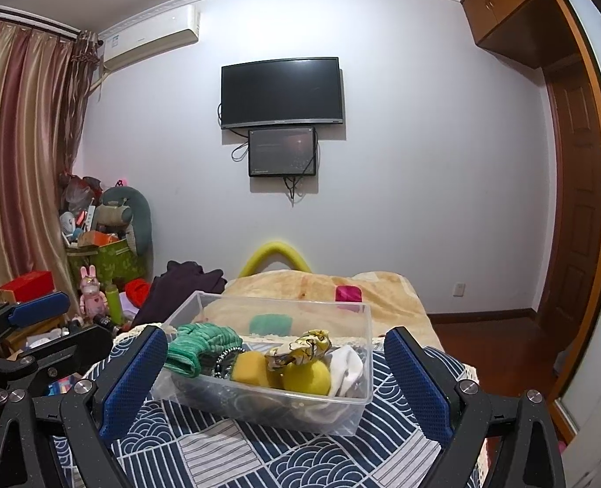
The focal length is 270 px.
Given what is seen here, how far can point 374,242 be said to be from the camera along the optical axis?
65.10 inches

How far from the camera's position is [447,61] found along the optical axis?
1.337 meters

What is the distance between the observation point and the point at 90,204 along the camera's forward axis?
1506 millimetres

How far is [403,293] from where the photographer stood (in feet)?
2.819

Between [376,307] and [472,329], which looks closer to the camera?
[376,307]

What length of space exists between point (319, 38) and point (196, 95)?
0.893 metres

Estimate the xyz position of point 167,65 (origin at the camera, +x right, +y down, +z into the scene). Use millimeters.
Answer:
(-910, -1313, 1472)

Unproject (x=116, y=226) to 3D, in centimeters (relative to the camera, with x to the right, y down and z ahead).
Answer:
(-125.9, -13.5, 156.0)

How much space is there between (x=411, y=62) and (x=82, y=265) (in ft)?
8.186

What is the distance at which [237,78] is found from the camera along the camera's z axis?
1.424 meters

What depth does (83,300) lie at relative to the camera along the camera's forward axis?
2.913ft

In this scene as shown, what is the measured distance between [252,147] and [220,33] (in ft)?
3.117

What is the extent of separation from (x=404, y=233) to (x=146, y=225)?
5.573 ft

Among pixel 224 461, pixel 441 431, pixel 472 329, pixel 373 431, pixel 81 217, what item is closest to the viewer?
pixel 441 431

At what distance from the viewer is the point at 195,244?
1745 mm

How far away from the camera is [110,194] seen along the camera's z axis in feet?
5.224

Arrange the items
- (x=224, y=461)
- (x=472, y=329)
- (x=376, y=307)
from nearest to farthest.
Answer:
(x=224, y=461), (x=376, y=307), (x=472, y=329)

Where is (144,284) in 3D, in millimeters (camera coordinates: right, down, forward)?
(-735, 190, 1125)

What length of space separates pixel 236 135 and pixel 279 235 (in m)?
0.695

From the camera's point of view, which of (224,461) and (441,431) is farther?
(224,461)

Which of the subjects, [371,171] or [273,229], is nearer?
[371,171]

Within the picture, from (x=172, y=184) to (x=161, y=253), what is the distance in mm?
516

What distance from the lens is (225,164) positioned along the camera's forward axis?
1.616m
